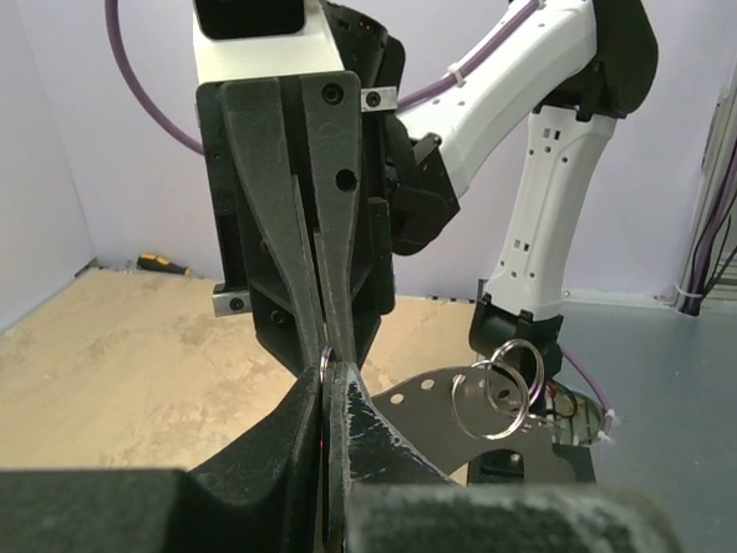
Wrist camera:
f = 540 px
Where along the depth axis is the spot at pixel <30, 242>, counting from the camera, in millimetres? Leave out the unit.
882

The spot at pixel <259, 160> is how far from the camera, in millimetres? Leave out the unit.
186

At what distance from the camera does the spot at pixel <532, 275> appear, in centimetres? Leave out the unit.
51

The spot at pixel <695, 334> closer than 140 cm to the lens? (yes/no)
Yes.

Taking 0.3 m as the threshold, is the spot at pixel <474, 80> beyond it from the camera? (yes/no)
Yes.

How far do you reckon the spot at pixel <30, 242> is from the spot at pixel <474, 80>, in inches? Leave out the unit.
32

